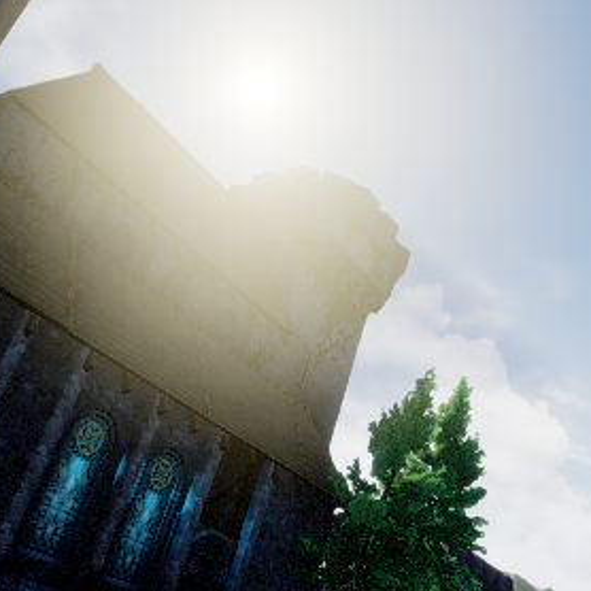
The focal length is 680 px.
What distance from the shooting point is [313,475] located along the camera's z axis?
26340 millimetres

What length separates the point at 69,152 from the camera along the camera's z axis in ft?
70.6

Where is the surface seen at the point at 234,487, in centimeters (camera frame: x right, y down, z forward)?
(-210, 651, 2324)

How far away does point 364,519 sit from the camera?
23.4 metres

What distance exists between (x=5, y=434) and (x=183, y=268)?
10.4 meters

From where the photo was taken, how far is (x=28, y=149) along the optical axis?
20.4 m

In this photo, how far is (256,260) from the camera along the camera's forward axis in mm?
30628

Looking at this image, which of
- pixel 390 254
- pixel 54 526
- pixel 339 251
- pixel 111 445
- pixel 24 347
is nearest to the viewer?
pixel 24 347

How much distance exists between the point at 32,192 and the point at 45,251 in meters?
3.23

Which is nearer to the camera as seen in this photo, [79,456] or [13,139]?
[79,456]

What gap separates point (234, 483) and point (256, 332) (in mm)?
7146

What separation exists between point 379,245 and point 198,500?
17959 mm

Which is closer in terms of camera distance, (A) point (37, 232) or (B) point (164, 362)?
(A) point (37, 232)

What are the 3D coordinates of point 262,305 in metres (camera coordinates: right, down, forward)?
(-1.43, 0.39, 28.55)

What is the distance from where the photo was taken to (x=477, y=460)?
3017 centimetres

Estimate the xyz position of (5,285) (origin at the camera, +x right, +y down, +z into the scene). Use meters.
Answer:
(-7.12, -0.23, 16.20)

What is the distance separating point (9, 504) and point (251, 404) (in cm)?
1001

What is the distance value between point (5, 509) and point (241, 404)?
30.5 feet

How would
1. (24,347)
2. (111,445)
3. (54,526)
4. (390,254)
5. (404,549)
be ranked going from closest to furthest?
(24,347) < (54,526) < (111,445) < (404,549) < (390,254)

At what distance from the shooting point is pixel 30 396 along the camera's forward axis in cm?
1719

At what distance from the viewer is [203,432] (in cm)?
2207

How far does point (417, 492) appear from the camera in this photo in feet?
80.6
